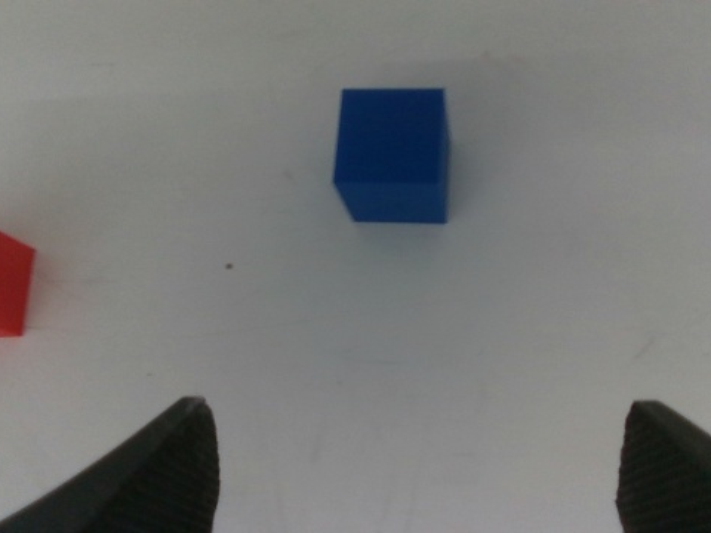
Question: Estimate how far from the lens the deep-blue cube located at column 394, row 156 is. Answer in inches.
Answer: 12.4 inches.

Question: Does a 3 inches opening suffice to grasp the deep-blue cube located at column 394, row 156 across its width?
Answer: Yes.

